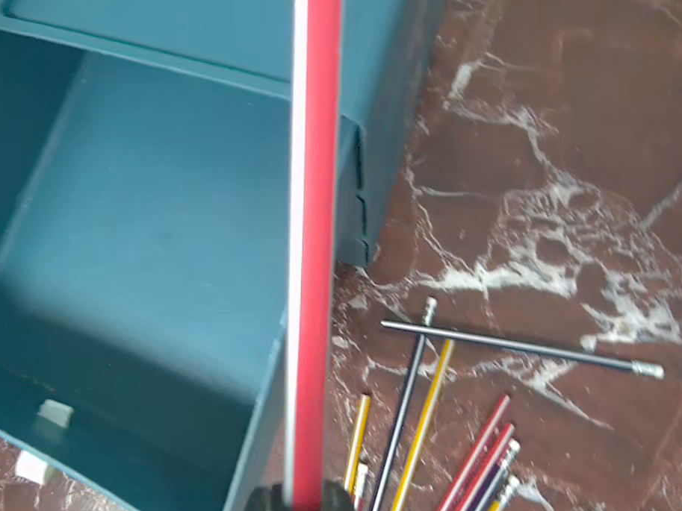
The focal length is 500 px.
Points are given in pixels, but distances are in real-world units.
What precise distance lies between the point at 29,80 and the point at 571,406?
0.39 meters

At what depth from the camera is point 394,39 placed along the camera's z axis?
209 millimetres

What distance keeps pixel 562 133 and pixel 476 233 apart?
0.348 feet

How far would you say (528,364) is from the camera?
37.8 centimetres

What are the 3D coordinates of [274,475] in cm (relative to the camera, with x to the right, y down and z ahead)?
(-3.8, 11.3, 28.3)

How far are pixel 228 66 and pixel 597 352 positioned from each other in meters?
0.32

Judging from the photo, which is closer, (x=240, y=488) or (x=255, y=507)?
(x=255, y=507)

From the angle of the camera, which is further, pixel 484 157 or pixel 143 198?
pixel 484 157

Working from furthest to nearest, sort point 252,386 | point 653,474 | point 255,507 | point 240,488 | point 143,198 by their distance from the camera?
1. point 653,474
2. point 143,198
3. point 252,386
4. point 240,488
5. point 255,507

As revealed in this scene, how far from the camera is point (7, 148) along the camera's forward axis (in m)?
0.25

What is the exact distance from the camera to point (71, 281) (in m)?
0.26

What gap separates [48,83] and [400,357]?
0.941 feet

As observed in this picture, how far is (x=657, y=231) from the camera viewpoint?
39.6 cm

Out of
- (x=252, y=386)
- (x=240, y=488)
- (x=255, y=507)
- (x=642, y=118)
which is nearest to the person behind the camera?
(x=255, y=507)

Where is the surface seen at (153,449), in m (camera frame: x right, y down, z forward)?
(-0.089, 0.085, 0.234)

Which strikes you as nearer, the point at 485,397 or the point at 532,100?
the point at 485,397

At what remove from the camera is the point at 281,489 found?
0.306 ft

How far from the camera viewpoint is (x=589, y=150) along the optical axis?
0.41 meters

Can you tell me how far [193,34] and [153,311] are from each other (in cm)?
12.8

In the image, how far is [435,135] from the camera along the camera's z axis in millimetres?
427

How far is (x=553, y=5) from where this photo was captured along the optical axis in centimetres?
45.0

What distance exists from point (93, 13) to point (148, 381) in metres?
0.16

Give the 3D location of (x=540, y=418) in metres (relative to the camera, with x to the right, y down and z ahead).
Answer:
(0.135, 0.104, 0.369)
